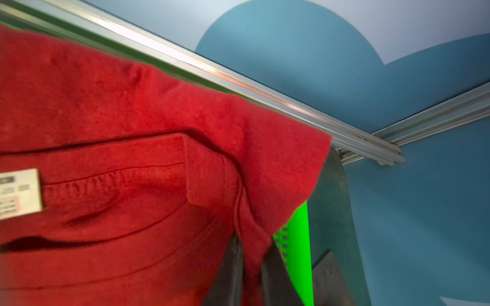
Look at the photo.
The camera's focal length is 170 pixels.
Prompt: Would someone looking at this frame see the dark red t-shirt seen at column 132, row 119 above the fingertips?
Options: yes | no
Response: yes

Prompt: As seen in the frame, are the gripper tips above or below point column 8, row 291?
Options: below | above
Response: above

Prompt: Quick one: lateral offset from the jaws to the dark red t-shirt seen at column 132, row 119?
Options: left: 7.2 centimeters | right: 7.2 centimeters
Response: left: 7.2 centimeters

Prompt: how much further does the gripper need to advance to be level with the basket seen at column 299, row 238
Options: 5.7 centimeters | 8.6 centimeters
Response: 5.7 centimeters

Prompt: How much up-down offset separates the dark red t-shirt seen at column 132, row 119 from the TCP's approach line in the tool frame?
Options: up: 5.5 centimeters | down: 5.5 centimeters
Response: up: 5.5 centimeters

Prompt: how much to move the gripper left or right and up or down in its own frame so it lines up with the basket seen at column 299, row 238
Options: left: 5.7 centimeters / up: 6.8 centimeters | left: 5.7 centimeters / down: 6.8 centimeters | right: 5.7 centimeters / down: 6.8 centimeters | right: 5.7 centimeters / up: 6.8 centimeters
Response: right: 5.7 centimeters / down: 6.8 centimeters

